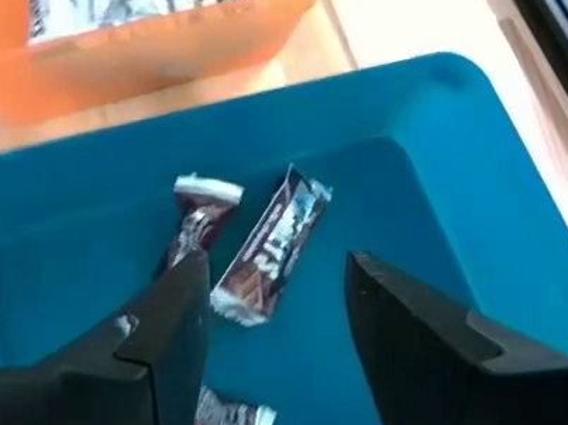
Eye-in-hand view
(1) What's the camera's distance to the spot at (x=262, y=78)?
A. 165mm
B. 102mm
C. 267mm
Solution: C.
(2) What's the camera's distance to the spot at (x=243, y=113)?
A. 91mm
B. 193mm
C. 20mm
D. 42mm
Solution: B.
(3) What's the camera's distance to the spot at (x=326, y=420)?
A. 219mm
B. 450mm
Solution: A.
